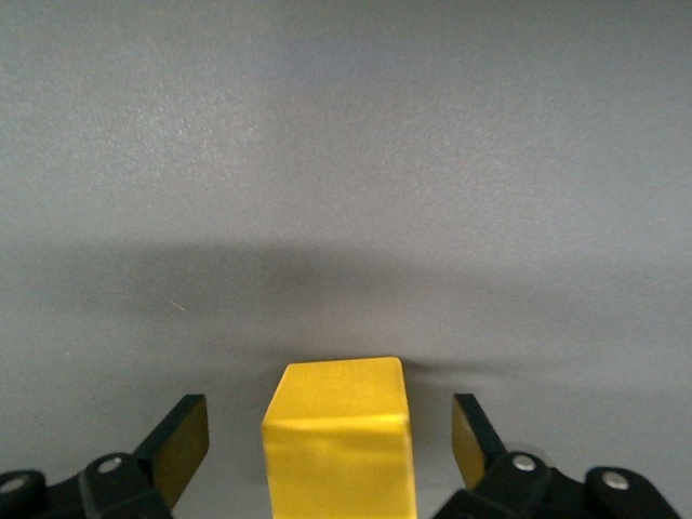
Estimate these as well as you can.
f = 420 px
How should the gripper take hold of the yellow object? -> Close both fingers on its opposite sides
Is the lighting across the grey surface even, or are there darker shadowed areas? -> The lighting is uneven, with soft darker shadows across the surface.
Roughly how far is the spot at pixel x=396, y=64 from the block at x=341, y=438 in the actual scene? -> 5 inches
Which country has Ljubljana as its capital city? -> Slovenia
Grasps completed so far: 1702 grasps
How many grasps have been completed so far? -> So far, 1702 grasps have been completed.
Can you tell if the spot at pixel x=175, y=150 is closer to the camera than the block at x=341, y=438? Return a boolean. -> False
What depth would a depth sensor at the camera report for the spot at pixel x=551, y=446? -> 7 inches
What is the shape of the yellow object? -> A rectangular block
